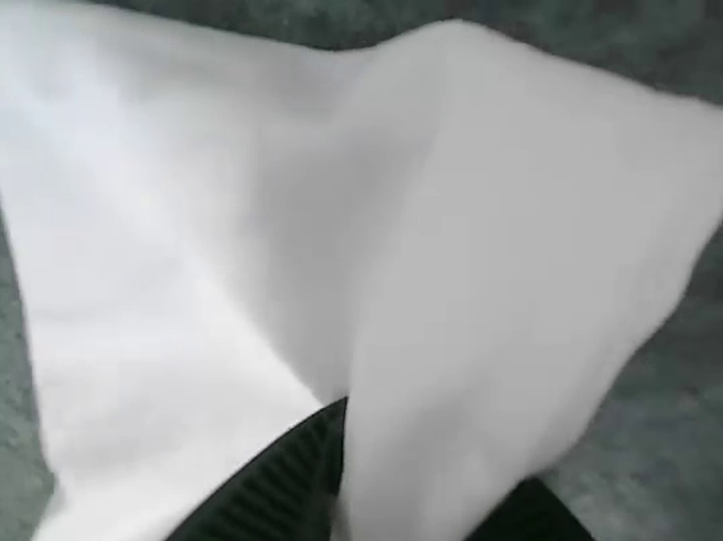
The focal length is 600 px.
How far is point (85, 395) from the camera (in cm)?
14.8
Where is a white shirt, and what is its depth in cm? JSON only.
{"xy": [500, 202], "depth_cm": 12.2}
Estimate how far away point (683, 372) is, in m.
0.136
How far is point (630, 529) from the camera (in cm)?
15.3
